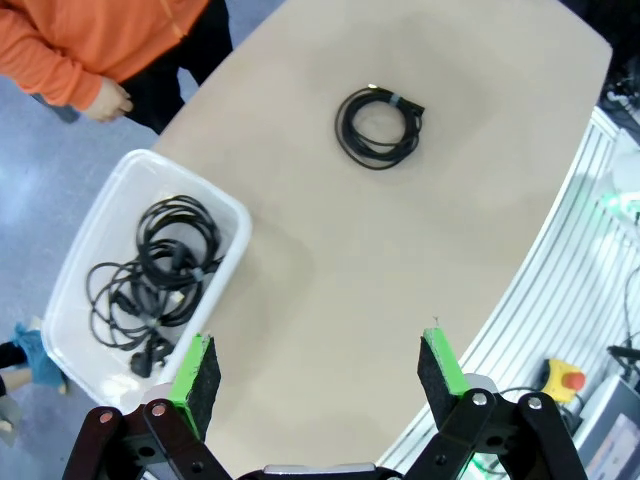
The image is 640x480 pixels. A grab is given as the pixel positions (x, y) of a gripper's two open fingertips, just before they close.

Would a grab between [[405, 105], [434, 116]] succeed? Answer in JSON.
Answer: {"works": false, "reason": "finger_hits_object"}

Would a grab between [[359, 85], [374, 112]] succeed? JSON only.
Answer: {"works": true}

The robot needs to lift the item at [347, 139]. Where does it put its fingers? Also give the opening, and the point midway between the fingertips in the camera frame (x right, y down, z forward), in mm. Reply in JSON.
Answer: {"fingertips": [[396, 129], [426, 138]], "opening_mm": 49, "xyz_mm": [143, -174, 532]}

